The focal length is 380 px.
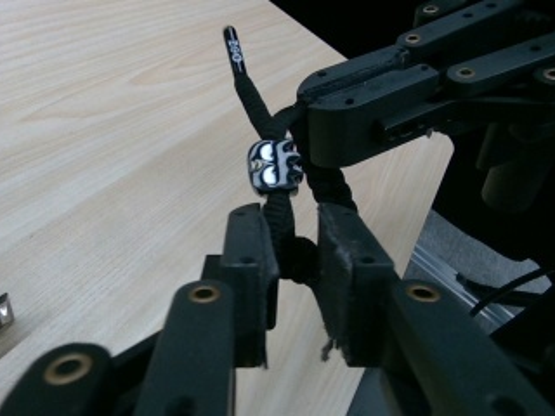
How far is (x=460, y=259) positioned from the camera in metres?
1.410

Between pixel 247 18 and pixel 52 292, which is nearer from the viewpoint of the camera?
pixel 52 292

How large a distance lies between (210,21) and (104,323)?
350mm

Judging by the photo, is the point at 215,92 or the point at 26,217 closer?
the point at 26,217

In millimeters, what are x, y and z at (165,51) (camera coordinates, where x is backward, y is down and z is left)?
(-339, -144, 103)

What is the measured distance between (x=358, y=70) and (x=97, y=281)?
16.0 cm

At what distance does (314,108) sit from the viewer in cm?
10.3

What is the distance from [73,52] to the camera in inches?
11.17

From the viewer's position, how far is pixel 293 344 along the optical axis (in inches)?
8.61

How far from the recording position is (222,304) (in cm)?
6.5

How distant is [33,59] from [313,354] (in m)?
0.280

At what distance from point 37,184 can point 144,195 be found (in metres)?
0.060

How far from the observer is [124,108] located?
0.893 ft

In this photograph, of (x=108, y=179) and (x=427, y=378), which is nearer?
(x=427, y=378)

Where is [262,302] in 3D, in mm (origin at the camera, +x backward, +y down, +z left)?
(-73, 18, 3)

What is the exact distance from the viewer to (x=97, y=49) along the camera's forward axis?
0.983 feet

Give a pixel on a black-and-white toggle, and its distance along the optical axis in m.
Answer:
[274,165], 0.099 m

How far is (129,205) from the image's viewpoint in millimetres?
226

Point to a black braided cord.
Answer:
(287, 227)
